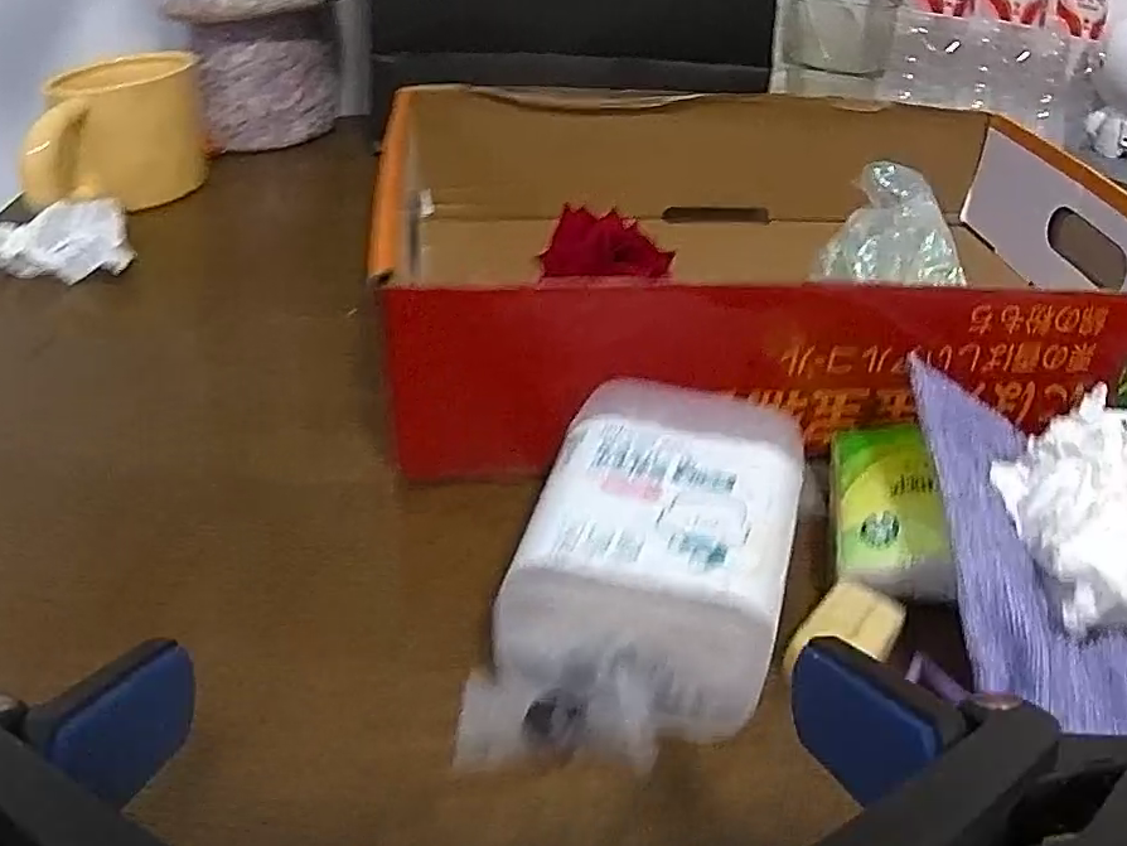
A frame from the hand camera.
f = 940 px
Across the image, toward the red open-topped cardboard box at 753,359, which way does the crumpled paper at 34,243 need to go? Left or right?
right
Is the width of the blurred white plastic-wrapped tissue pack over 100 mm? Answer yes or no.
No.
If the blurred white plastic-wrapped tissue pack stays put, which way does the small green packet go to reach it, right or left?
left
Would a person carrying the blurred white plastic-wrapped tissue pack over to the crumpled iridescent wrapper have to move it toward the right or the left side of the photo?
right
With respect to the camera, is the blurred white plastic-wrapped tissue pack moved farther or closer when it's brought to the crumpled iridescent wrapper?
farther
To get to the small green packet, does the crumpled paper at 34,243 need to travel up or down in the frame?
down
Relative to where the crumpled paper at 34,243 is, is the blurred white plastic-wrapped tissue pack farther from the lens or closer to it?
closer
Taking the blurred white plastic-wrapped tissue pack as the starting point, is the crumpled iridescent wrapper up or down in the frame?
up
